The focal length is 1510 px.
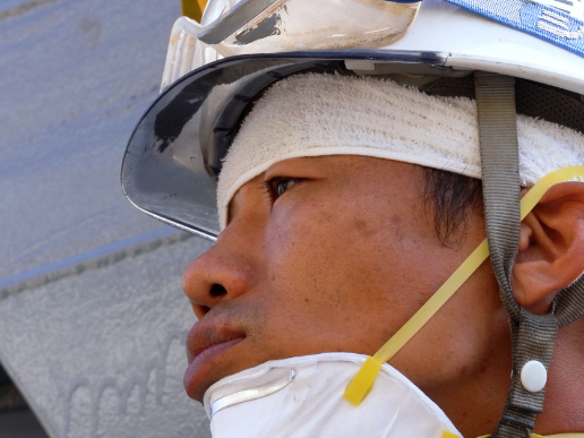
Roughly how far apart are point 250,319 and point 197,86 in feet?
2.36

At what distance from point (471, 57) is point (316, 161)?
0.34 metres

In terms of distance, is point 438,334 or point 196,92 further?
point 196,92

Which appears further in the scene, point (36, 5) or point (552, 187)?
point (36, 5)

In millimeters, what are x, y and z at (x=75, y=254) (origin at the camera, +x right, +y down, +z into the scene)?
(-575, 93, 4019)

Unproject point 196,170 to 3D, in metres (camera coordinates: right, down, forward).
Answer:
(-0.22, -0.11, 3.40)

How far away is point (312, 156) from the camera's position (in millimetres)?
2439

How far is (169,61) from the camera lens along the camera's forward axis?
304cm

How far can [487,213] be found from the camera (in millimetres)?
2227

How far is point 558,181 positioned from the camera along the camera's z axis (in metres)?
2.31

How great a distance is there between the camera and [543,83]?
2328mm

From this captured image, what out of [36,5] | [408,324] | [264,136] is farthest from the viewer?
[36,5]

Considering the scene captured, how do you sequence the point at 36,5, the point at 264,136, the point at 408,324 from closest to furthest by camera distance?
the point at 408,324
the point at 264,136
the point at 36,5

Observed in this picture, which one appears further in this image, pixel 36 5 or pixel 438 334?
pixel 36 5

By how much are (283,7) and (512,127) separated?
15.6 inches

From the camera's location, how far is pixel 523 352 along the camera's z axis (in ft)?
7.18

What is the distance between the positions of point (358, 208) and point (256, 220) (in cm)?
32

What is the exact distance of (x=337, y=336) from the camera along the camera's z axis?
86.3 inches

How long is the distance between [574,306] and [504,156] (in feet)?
0.81

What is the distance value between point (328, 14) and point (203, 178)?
1.21 m

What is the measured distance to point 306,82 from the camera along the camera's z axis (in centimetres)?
261

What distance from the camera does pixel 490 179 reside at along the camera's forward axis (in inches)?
89.1

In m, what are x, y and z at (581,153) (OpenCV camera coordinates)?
(0.46, -0.11, 2.42)
